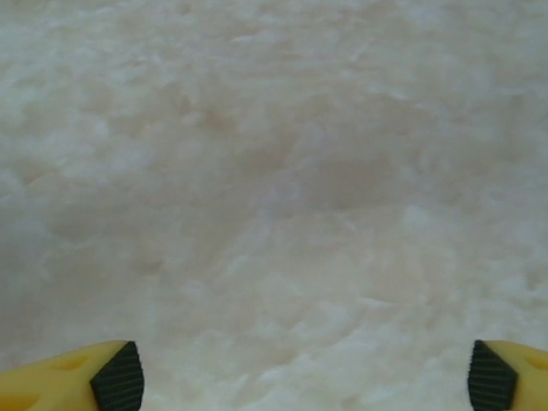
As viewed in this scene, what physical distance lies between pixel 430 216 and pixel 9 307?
0.32 m

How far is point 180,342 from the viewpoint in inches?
12.87

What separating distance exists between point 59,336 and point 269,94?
248mm

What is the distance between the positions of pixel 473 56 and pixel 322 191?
0.599ft

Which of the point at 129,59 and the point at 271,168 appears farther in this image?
the point at 129,59

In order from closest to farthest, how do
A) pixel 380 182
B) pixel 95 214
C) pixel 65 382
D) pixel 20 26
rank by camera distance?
pixel 65 382
pixel 380 182
pixel 95 214
pixel 20 26

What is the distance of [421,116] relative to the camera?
14.57 inches

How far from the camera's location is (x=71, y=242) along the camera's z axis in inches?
14.55

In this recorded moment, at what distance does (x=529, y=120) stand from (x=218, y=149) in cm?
25.4

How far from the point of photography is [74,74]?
0.44 m

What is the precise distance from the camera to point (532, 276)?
309 millimetres

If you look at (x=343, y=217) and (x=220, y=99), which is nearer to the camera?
(x=343, y=217)

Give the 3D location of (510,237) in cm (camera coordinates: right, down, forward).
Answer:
(17.0, 2.3, 32.2)

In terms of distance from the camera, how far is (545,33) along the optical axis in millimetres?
386

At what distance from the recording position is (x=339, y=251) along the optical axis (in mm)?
336

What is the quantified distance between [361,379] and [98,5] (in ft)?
1.41

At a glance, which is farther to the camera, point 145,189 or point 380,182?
point 145,189

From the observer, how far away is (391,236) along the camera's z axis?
0.34 m

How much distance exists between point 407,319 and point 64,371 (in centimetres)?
26.7

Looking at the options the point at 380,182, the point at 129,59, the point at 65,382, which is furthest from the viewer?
the point at 129,59

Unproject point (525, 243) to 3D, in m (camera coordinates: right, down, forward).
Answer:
(0.179, 0.027, 0.318)

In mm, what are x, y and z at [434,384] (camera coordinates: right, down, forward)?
(103, 115, 293)

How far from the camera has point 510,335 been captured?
29.7cm
